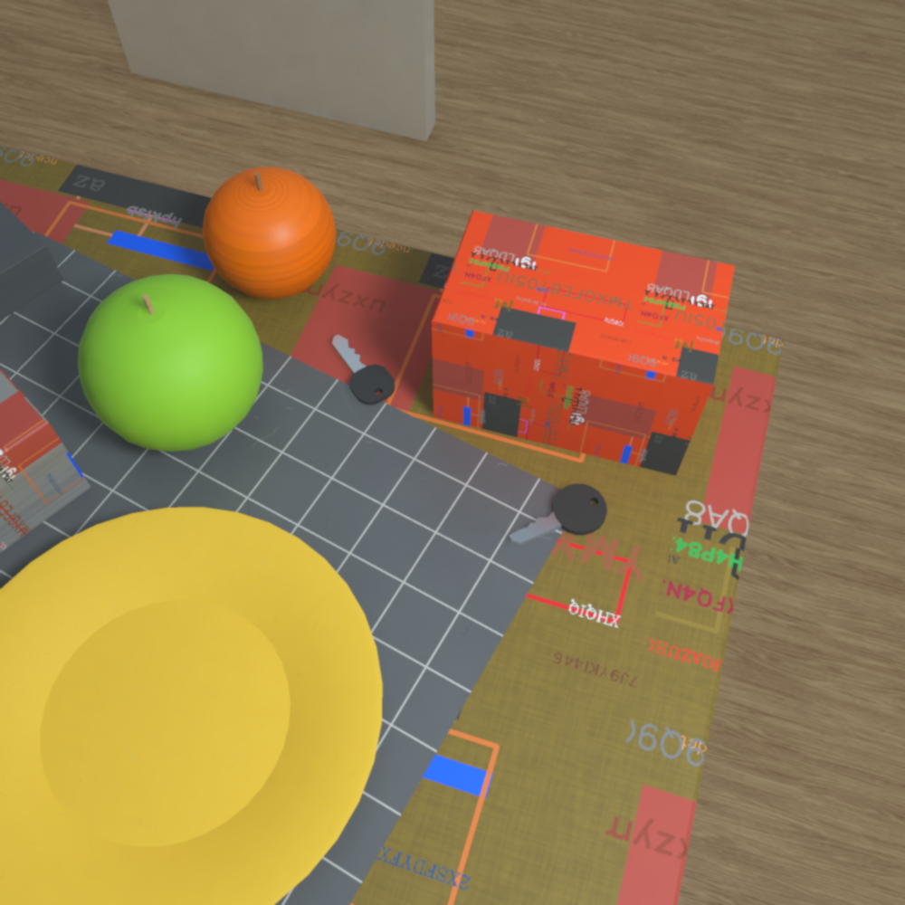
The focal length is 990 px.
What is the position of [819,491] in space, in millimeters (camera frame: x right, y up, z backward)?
(542, -58, -1463)

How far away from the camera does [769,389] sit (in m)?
0.497

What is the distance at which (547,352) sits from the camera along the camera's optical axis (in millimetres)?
417

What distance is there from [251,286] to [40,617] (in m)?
0.185

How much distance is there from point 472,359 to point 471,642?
12.3 centimetres

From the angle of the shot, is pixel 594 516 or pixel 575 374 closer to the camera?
pixel 575 374

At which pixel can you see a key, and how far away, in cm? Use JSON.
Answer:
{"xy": [567, 514], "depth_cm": 45.6}

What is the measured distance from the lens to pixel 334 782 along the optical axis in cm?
38.4

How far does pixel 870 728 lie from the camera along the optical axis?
1.287 m

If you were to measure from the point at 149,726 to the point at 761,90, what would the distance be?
184.8cm

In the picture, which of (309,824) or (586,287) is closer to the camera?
(309,824)

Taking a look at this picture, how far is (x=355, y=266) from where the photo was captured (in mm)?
536

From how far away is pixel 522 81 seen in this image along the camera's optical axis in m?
1.914

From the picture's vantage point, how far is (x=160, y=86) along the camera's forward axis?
190.3 cm

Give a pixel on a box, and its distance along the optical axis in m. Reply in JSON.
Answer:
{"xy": [577, 340], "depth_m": 0.415}

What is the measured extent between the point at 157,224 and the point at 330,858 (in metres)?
0.349

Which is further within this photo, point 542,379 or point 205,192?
point 205,192

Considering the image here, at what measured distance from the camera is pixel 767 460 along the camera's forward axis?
1489 mm

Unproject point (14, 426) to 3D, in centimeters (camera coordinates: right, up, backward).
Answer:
(-18.3, 1.1, -41.4)
